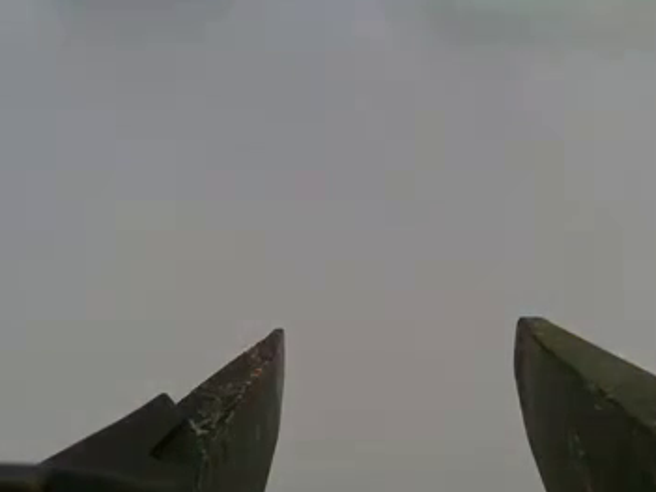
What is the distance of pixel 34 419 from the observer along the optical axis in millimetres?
179

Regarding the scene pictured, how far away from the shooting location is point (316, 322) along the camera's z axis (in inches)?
7.77

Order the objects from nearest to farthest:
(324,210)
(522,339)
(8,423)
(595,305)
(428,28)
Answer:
(522,339) < (8,423) < (595,305) < (324,210) < (428,28)

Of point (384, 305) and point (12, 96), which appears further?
point (12, 96)

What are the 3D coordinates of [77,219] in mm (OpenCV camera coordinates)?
(-95, -10, 228)

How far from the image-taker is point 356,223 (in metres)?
0.224

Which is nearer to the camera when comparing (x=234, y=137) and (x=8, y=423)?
(x=8, y=423)

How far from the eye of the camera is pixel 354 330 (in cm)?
19.5

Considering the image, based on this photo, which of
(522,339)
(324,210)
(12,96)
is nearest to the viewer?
(522,339)

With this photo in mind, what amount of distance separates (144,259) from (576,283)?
15.0 centimetres

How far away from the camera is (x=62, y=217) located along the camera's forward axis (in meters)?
0.229

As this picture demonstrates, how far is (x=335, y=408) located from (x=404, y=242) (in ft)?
0.222

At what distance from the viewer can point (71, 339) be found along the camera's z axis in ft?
0.642

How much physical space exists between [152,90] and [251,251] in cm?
10.9

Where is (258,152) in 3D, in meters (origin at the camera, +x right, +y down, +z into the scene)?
(-0.028, -0.038, 0.249)

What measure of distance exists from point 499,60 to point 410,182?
9.4 centimetres

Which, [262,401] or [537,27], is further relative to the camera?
[537,27]

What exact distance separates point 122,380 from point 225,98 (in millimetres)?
139

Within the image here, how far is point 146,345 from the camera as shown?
19.4 cm

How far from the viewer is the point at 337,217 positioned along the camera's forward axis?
0.225 m

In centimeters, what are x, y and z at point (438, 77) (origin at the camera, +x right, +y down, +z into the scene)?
(5.1, -7.8, 27.8)

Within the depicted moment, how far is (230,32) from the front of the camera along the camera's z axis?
1.003 ft

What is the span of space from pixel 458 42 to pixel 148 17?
0.161m
